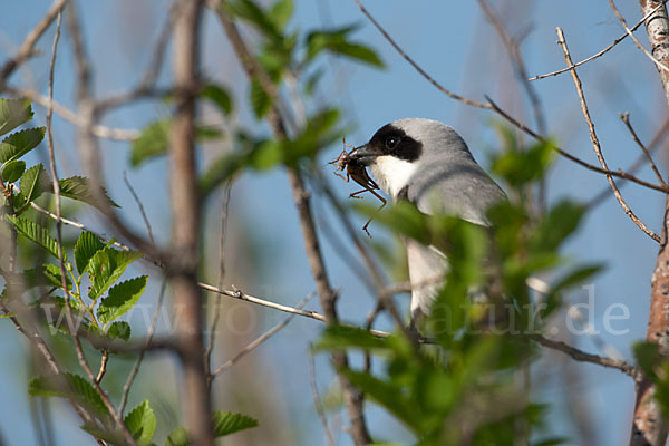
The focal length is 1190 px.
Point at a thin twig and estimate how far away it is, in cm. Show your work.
Position in the image: (597, 142)
Opposite edges: (556, 30), (655, 240)
Size in pixels = √((655 - 556)² + (240 - 30)²) = 232 px
Real size ≈ 7.4 cm
Depth = focal length × real size / size in pixels = 1190 × 7.4 / 232 = 38.0 cm
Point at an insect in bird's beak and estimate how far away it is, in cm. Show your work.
Position in the image: (358, 173)
Opposite edges: (345, 139), (370, 236)
Size in pixels = √((370 - 345)² + (236 - 139)²) = 100 px
Real size ≈ 4.3 cm
Depth = focal length × real size / size in pixels = 1190 × 4.3 / 100 = 51.2 cm
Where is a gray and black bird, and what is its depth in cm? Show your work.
Position in the image: (429, 187)
Opposite edges: (416, 118), (427, 312)
Size in pixels = √((427 - 416)² + (312 - 118)²) = 194 px
Real size ≈ 7.9 cm
Depth = focal length × real size / size in pixels = 1190 × 7.9 / 194 = 48.5 cm
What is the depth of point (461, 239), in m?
0.279
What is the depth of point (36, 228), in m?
0.351
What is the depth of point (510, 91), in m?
0.507
